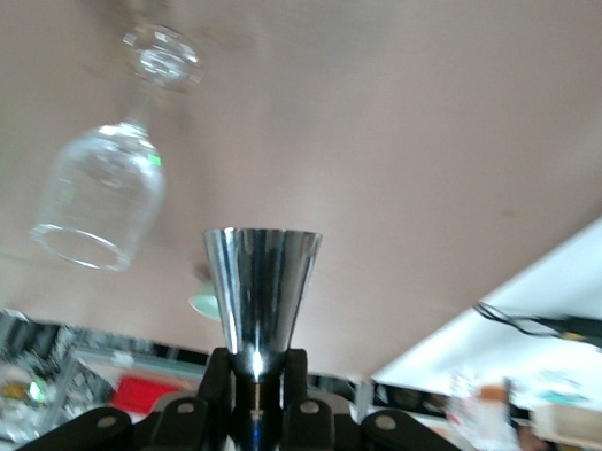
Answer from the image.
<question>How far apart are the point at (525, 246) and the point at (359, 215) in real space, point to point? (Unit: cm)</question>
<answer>About 22.2 centimeters.</answer>
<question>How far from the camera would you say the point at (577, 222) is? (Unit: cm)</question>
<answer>About 52.6 centimeters.</answer>
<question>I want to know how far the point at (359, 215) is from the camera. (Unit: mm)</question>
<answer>Maybe 581 millimeters.</answer>
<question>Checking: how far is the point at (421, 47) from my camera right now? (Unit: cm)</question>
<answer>It's about 35.2 centimeters away.</answer>
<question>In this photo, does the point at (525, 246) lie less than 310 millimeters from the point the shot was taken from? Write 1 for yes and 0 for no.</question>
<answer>0</answer>
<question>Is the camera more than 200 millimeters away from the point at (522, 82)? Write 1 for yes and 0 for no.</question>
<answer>1</answer>
